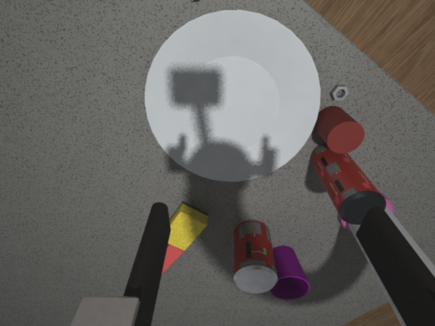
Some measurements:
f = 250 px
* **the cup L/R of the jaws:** right
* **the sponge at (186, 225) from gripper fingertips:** 0.356 m
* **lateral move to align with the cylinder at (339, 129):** 0.131 m right
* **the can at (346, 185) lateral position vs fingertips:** 0.132 m right
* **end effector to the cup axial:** 0.183 m
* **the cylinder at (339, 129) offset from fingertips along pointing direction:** 0.200 m
